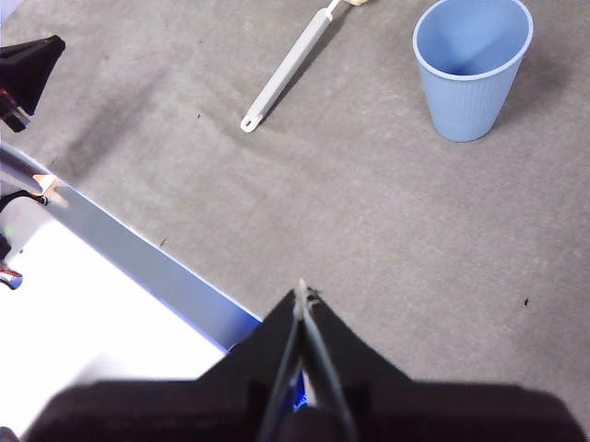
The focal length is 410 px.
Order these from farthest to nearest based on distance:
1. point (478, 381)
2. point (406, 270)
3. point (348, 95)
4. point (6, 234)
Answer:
point (6, 234), point (348, 95), point (406, 270), point (478, 381)

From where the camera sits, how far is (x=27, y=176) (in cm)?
53.7

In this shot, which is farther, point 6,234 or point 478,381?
point 6,234

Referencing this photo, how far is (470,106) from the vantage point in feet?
1.04

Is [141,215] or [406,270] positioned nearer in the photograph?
[406,270]

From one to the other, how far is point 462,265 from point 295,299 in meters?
0.27

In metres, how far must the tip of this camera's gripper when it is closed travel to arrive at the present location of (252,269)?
0.28

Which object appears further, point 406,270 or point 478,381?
point 406,270

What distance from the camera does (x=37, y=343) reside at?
445 mm

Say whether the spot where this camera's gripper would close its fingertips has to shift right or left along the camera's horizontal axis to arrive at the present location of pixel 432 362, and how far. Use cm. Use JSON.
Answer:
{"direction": "right", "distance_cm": 10.4}

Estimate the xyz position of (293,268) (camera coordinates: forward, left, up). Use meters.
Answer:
(0.395, 0.008, -0.047)

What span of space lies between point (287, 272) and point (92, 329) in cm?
21.6

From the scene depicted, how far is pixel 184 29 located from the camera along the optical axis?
1.839 ft

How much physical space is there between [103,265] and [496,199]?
1.329ft

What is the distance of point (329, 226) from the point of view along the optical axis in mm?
401

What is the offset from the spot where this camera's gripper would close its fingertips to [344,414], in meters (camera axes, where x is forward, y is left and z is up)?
(-0.060, -0.008, -0.009)

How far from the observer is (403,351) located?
0.34m

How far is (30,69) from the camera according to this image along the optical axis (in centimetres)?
40.9

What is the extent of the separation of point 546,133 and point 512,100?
0.148ft

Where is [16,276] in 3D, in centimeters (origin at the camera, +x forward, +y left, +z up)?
(48.2, 33.1, -6.6)

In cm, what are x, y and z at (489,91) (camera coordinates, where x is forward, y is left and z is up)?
(30.5, -13.6, 9.4)

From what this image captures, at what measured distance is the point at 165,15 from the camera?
22.93 inches

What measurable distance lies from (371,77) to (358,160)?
101 millimetres

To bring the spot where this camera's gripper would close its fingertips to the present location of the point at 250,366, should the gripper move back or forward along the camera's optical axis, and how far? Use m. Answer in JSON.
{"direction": "back", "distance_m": 0.050}

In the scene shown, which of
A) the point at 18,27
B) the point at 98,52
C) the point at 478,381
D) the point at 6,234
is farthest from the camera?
the point at 18,27

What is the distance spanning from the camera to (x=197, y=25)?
0.56m

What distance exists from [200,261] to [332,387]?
1.179 ft
